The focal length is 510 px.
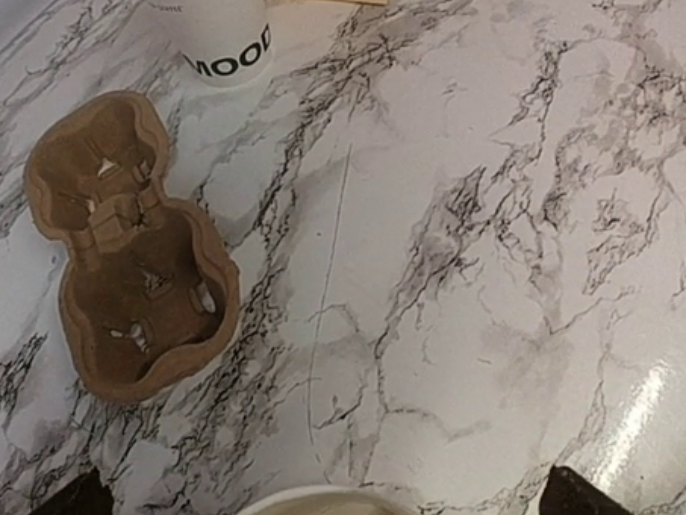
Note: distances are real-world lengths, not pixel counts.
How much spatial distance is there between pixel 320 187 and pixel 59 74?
28.9 cm

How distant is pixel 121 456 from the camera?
0.265m

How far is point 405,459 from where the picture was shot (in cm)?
25.0

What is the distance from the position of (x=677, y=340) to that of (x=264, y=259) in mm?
252

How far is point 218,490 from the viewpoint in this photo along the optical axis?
253 millimetres

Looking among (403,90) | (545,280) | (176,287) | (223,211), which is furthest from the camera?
(403,90)

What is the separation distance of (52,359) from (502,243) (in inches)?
11.51

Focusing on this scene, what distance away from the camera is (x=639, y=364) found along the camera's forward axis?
0.251 meters

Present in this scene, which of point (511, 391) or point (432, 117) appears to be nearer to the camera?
point (511, 391)

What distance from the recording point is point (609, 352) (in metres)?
0.257

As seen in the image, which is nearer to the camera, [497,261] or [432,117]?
[497,261]

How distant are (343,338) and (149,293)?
12.3 cm

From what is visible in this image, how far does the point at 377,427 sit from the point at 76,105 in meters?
0.350

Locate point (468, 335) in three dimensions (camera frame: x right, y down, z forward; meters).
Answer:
(0.068, 0.042, 0.271)

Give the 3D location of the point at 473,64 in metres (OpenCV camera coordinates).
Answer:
(0.095, -0.139, 0.345)

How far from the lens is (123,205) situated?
0.286 m

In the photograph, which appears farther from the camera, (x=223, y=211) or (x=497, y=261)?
(x=223, y=211)

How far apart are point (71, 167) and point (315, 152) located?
0.584ft

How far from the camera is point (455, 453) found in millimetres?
248

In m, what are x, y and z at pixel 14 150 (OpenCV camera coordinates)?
(-0.284, -0.091, 0.373)

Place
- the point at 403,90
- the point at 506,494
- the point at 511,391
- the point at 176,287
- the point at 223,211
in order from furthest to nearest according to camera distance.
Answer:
the point at 403,90, the point at 223,211, the point at 176,287, the point at 511,391, the point at 506,494

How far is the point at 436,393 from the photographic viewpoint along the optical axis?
0.857 feet

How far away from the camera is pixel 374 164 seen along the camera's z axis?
12.62 inches
